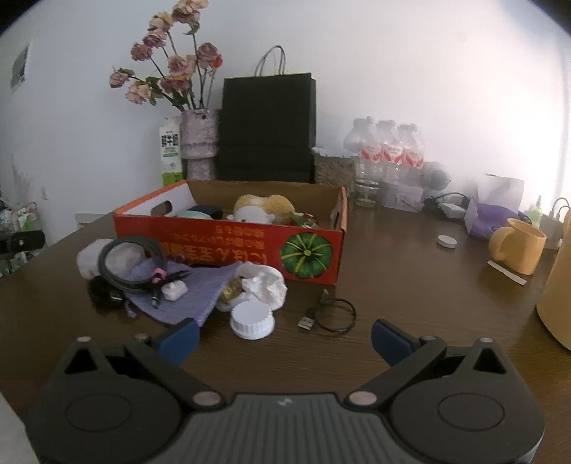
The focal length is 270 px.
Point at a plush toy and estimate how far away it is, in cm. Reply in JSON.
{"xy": [276, 205], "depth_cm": 43.5}
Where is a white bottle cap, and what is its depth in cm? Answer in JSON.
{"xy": [252, 321], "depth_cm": 23.4}
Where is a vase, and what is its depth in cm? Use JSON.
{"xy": [199, 124], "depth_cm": 65.4}
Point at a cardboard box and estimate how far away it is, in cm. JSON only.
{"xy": [308, 255], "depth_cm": 30.1}
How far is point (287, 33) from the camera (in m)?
0.576
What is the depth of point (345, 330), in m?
0.251
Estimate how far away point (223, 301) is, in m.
0.275
